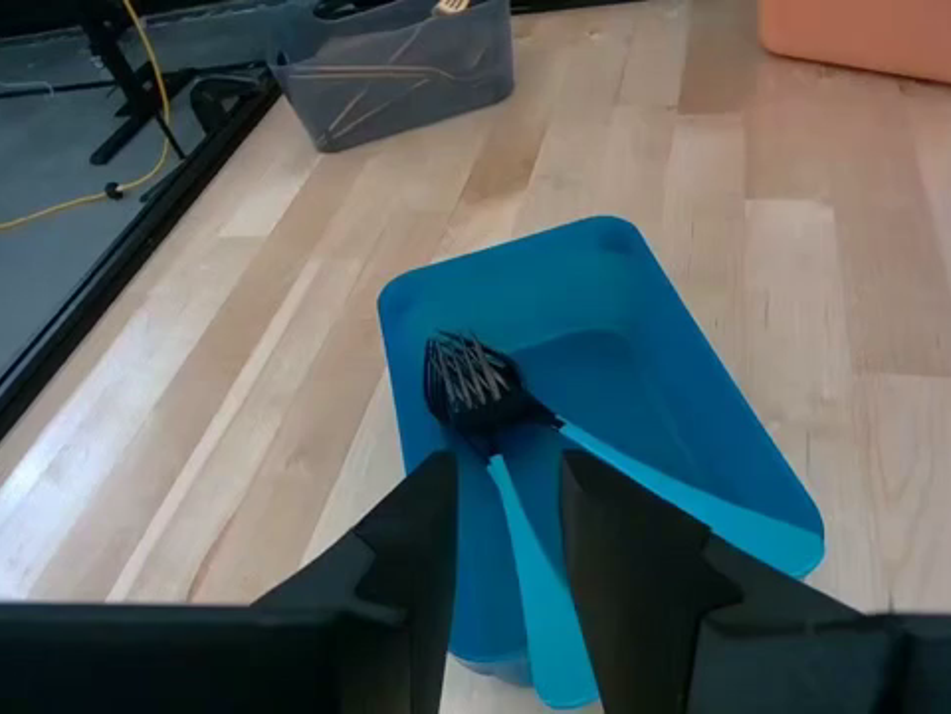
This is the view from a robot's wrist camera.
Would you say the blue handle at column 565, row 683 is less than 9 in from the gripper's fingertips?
yes
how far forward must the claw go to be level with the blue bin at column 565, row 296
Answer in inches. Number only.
9.0
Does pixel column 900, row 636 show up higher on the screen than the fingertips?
no
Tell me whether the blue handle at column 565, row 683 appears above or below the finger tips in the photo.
below
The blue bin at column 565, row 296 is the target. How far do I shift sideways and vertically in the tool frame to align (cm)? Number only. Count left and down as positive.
-5.1, 2.6
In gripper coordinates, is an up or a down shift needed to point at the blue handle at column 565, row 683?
down
